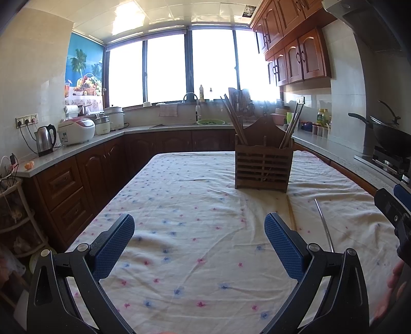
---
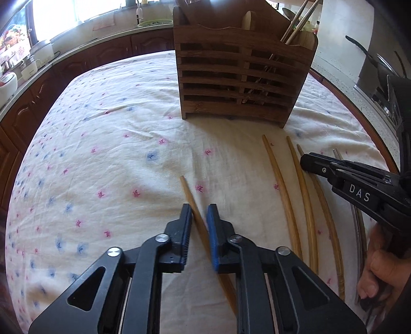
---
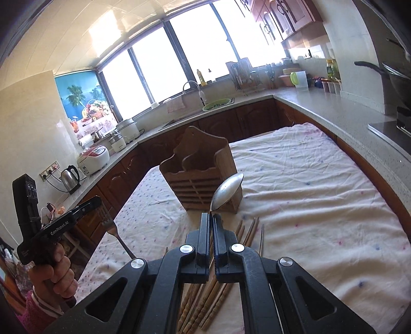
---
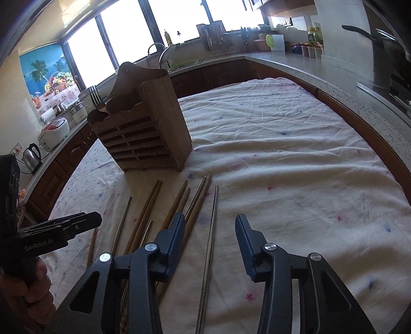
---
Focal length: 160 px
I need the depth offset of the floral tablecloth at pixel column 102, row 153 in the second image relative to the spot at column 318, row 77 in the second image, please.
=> -0.21 metres
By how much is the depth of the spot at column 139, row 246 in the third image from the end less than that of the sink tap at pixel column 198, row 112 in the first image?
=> 1.76 metres
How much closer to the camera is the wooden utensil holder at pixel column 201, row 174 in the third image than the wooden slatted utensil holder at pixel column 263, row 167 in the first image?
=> 0.08 metres
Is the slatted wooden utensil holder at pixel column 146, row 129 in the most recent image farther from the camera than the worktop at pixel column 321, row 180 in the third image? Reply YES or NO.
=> NO
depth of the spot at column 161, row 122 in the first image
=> 2.06 metres
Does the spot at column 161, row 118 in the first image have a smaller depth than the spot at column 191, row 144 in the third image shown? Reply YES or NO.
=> NO
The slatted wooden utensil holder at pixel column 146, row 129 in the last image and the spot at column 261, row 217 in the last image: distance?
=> 0.17 metres
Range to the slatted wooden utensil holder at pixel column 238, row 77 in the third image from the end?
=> 0.15 metres
